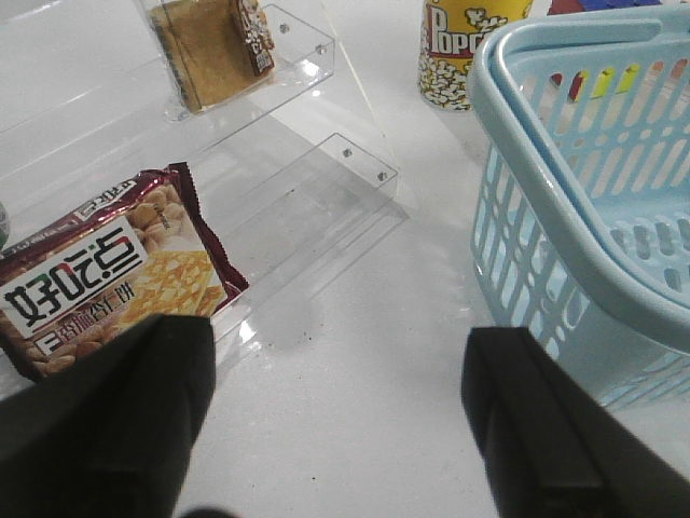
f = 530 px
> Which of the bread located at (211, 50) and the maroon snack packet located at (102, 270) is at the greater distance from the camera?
The bread
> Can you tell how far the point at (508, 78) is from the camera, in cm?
Approx. 29.5 centimetres
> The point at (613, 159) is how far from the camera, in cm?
Approx. 43.0 centimetres
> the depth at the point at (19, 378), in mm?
Approx. 374 millimetres
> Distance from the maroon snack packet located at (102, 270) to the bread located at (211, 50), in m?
Approx. 0.170 metres
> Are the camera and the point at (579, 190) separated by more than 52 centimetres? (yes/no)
No
